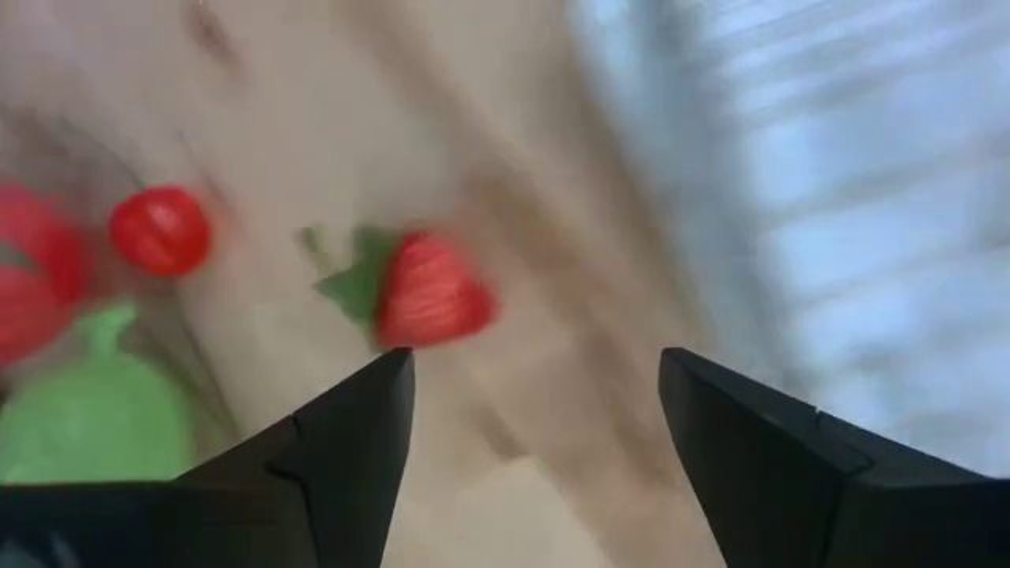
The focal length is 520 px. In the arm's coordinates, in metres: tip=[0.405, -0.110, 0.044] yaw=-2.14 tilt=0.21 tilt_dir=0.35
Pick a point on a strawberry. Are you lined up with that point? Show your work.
Strawberry: at (428, 292)
Going straight down, the gripper lands at: (564, 306)
Offset right in the image ≈ -0.038 m
Offset up in the image ≈ 0.006 m
Image right, in the arm's axes = (cos(yaw), sin(yaw)) = (cos(-2.14), sin(-2.14)) = (-0.539, -0.842)
Image up, in the arm's axes = (-sin(yaw), cos(yaw)) = (0.842, -0.539)
Move = offset right × image right + offset up × image up = -0.038 × (-0.539, -0.842) + 0.006 × (0.842, -0.539) = (0.026, 0.029) m
Target = tip + move = (0.405, -0.110) + (0.026, 0.029) = (0.431, -0.081) m
Length of the move = √(0.026² + 0.029²) = 0.039 m
Lined up (within 0.02 m)? 0.039 ≥ 0.02, so no
